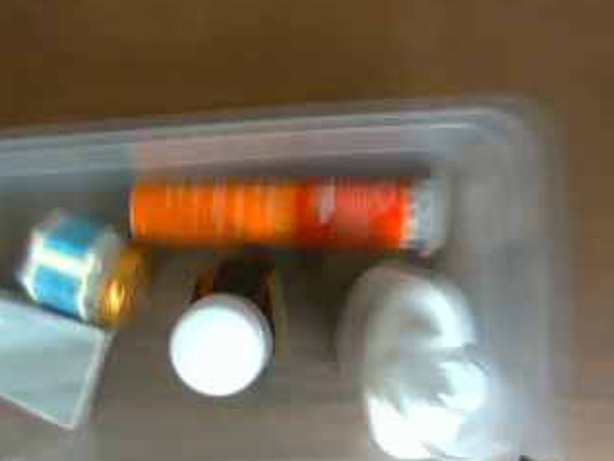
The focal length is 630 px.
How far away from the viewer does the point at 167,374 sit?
0.304m

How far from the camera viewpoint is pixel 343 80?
30.6 centimetres

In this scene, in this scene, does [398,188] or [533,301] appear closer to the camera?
[398,188]

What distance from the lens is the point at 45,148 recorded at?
30.4 centimetres

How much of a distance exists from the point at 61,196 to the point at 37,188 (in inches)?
0.50

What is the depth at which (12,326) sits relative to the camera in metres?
0.268

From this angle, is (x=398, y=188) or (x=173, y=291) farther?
(x=173, y=291)

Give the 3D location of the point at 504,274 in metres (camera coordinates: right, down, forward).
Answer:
(0.092, 0.021, 0.307)

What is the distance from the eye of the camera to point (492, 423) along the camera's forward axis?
21.9 cm

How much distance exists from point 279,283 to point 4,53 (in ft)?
0.586

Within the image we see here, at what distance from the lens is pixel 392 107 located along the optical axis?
307 millimetres

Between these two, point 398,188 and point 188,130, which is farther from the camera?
point 188,130

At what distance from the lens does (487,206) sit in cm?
30.7

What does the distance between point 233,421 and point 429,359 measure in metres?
0.138

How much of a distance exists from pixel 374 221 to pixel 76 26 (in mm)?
175

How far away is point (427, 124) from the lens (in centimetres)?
30.7

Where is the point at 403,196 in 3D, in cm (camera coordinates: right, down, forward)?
(4.0, -1.4, 27.2)

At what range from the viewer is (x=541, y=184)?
308mm

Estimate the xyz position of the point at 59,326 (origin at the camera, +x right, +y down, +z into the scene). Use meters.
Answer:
(-0.111, 0.043, 0.268)

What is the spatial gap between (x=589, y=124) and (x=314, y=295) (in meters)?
0.149

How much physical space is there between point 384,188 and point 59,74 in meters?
0.169
